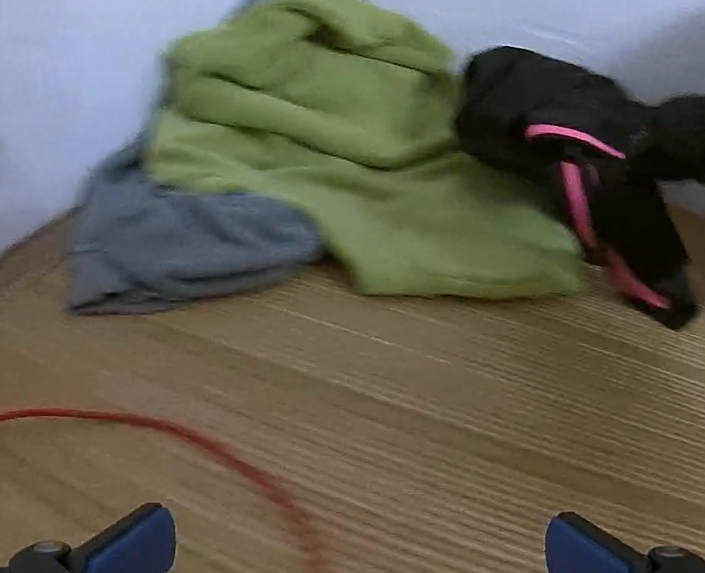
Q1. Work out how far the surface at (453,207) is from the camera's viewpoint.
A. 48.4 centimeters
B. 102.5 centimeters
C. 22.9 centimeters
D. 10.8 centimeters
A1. A

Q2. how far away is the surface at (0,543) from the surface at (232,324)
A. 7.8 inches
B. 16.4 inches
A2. A

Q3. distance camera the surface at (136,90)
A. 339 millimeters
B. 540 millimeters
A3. B

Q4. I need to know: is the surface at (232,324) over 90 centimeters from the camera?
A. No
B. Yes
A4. A

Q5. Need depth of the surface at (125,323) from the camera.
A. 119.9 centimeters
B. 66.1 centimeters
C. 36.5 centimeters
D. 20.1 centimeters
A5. C

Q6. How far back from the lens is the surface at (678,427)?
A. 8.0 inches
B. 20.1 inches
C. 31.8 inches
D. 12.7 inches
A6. D

